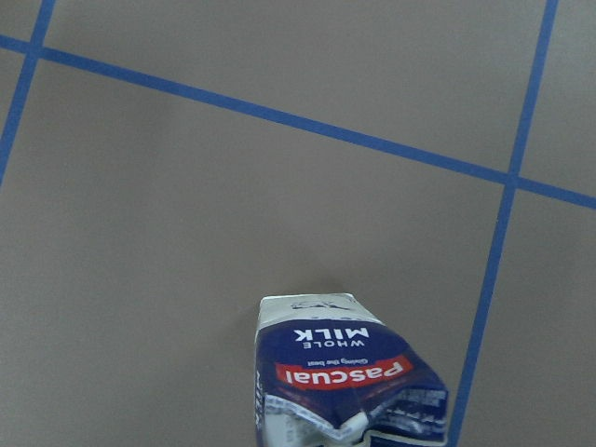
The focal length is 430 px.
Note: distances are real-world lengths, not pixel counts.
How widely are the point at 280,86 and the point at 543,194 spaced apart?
239 millimetres

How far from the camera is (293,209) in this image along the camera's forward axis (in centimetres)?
35.2

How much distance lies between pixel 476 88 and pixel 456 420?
0.912 ft

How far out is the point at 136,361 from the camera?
0.34m

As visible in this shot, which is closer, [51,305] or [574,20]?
[51,305]

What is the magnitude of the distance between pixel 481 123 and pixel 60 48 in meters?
0.35

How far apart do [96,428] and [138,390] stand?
0.142ft

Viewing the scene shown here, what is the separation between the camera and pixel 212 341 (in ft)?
1.13

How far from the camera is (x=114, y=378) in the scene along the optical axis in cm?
33.9

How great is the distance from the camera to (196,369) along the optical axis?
1.126ft

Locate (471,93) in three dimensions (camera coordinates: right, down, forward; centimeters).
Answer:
(14.6, -11.2, 36.5)

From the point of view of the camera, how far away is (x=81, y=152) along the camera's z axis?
34.1 cm

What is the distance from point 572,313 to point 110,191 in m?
0.40

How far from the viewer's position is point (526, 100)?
368 millimetres

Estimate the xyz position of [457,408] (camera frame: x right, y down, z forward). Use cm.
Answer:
(13.1, 15.1, 35.7)

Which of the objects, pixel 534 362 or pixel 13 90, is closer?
pixel 13 90

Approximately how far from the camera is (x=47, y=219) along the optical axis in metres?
0.34

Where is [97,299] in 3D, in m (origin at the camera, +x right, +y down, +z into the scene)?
(-0.158, 0.057, 0.339)

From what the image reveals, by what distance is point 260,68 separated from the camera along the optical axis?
353 millimetres

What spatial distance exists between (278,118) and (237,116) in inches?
1.33

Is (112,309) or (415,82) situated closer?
(112,309)
